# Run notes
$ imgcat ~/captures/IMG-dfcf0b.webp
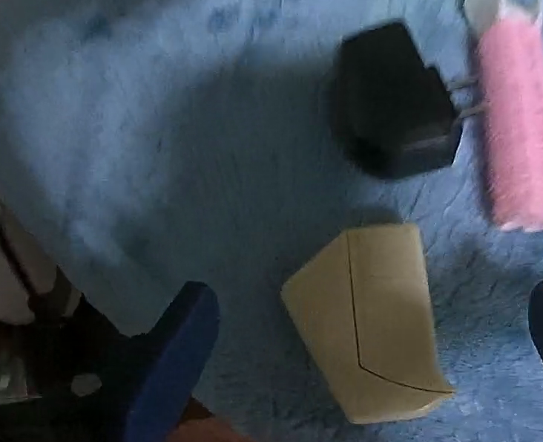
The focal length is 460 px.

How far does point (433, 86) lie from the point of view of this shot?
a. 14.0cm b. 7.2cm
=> a
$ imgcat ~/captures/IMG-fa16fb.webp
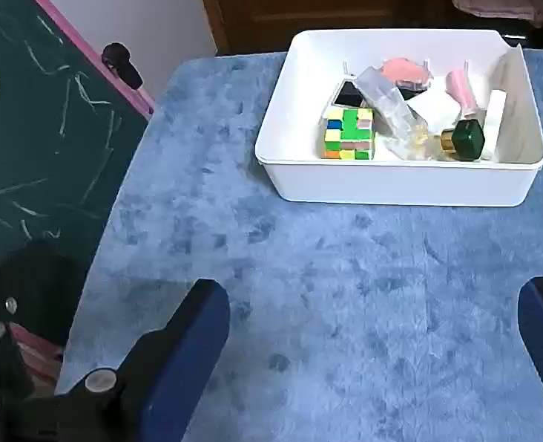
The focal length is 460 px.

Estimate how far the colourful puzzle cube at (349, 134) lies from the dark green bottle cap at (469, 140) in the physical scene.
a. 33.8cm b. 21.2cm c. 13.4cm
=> c
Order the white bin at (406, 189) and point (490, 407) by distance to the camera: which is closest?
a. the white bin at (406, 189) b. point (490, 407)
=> b
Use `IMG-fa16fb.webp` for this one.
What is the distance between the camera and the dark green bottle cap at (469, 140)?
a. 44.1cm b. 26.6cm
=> a
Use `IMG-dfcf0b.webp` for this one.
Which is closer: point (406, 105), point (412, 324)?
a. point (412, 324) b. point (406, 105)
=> a
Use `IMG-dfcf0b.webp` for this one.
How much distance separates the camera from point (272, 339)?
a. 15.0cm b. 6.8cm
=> a
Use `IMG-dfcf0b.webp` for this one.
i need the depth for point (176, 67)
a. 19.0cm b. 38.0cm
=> a
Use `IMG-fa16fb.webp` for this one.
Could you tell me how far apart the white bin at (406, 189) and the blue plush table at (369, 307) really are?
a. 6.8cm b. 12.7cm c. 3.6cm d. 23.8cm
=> b
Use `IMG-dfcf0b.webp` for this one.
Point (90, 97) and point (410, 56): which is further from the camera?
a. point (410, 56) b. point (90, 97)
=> b
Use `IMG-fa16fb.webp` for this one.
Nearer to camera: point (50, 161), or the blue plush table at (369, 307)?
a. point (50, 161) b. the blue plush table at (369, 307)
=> b
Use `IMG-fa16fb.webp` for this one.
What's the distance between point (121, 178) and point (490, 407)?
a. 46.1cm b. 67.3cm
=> b
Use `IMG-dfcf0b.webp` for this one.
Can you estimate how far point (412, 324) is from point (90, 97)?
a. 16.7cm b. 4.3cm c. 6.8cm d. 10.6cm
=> a
